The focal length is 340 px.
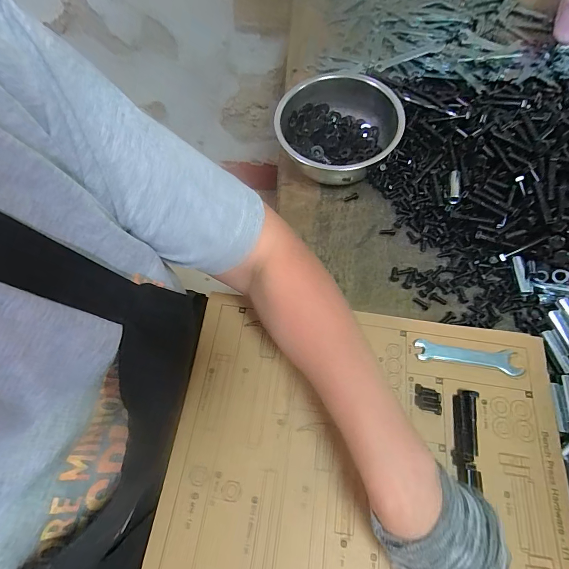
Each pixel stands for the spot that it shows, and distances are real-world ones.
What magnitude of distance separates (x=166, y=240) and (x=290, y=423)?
217 millimetres

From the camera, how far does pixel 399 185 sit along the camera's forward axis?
0.45m

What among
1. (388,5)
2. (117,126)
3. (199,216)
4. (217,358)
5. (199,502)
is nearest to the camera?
(117,126)

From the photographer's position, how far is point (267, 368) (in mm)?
363

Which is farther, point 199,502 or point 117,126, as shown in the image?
point 199,502

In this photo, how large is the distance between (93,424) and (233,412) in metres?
0.15

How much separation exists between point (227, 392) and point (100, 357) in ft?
0.55

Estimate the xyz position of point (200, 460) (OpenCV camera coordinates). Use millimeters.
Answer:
(-80, 167, 322)

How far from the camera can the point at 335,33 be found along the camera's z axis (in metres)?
0.53

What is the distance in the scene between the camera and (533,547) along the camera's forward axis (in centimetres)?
28.8

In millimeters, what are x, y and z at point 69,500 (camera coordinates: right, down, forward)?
(-130, 130, 204)

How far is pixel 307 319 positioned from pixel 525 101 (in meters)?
0.40

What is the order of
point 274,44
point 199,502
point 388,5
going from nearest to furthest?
point 199,502
point 388,5
point 274,44

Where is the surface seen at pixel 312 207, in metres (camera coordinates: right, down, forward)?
(0.039, -0.106, 0.469)

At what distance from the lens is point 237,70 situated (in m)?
0.78

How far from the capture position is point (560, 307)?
377mm

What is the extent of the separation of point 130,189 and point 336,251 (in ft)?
0.94

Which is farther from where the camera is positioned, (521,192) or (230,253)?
(521,192)

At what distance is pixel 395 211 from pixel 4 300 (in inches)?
16.51

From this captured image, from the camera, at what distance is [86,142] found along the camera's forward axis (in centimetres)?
17.8

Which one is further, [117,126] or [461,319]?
[461,319]

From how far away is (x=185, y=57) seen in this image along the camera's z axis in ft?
2.59

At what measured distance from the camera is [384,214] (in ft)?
1.48
